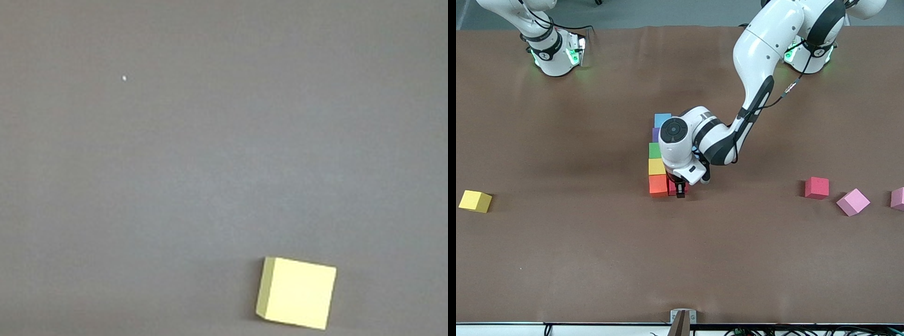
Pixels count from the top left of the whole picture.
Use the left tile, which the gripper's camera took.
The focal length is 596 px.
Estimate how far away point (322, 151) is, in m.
0.637
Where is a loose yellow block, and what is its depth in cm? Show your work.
Location: (298, 292)
Edge pixels: (289, 323), (300, 262)
Size in the image = sqrt((300 - 289)^2 + (323 - 262)^2) = 62 px
Real size ≈ 6.2 cm
Depth = focal length * real size / size in the image = 596 * 6.2 / 62 = 59.6 cm
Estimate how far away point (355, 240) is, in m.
0.637
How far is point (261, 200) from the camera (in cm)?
64.1
